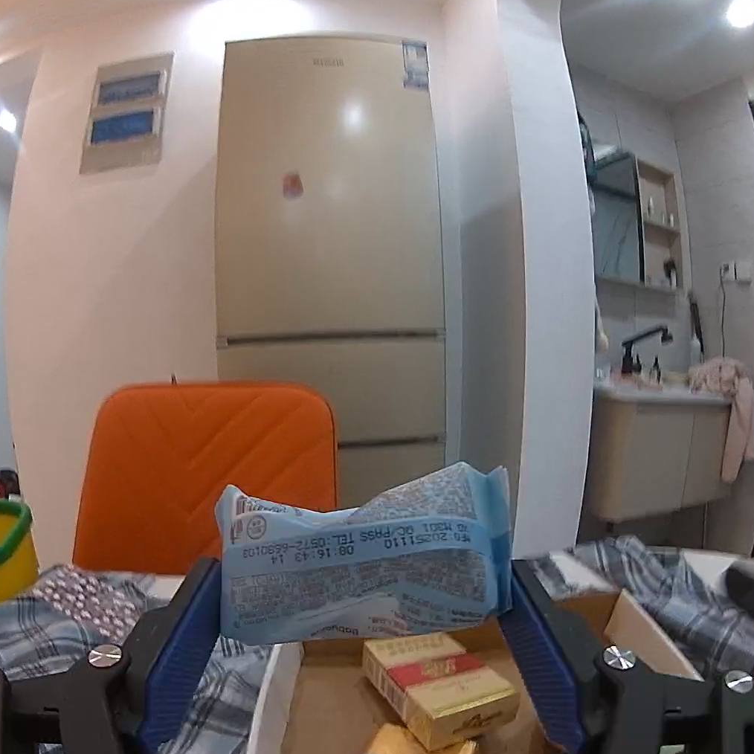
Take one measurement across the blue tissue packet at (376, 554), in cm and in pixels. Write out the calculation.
Actual size ~ 7.0 cm
Edges: (222, 570), (510, 541)
Size in pixels = sqrt((510 - 222)**2 + (570 - 541)**2) = 289 px
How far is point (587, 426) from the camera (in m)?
1.208
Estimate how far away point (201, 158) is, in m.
1.268
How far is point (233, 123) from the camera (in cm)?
83.9
